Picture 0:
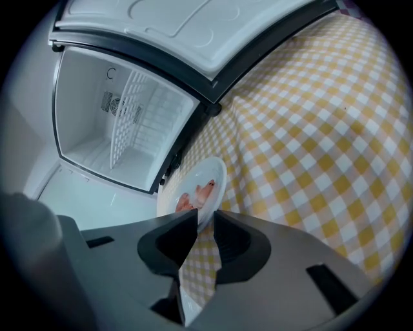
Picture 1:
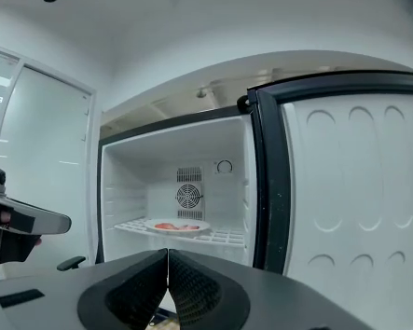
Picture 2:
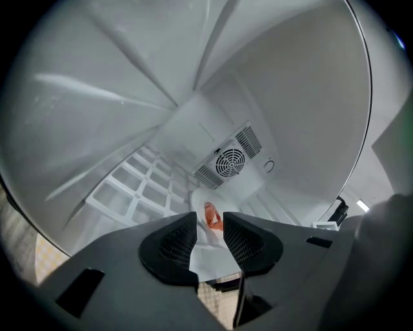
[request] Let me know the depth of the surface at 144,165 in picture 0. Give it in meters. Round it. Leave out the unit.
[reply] 0.42
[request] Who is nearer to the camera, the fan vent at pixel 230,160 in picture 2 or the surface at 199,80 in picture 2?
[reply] surface at 199,80 in picture 2
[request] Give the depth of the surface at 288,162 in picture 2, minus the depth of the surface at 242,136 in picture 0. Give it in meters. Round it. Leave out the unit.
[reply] 0.13
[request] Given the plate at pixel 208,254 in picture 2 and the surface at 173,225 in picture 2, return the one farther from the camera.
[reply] plate at pixel 208,254 in picture 2
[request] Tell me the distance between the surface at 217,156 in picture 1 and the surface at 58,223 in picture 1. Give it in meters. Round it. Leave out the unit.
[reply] 0.43
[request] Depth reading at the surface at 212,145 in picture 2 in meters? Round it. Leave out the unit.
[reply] 0.22
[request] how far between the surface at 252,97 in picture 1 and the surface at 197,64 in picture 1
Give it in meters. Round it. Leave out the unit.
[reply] 1.34
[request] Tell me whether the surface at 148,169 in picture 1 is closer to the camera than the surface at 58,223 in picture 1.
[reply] No
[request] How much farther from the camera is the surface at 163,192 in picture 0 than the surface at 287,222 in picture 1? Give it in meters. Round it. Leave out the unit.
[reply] 0.22
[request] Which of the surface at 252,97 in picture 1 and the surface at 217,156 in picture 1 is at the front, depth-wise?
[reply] surface at 252,97 in picture 1
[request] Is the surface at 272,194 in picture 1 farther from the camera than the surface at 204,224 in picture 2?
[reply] Yes
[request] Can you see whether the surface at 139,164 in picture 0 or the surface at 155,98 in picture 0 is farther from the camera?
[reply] surface at 139,164 in picture 0
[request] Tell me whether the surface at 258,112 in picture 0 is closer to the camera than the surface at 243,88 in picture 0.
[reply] Yes
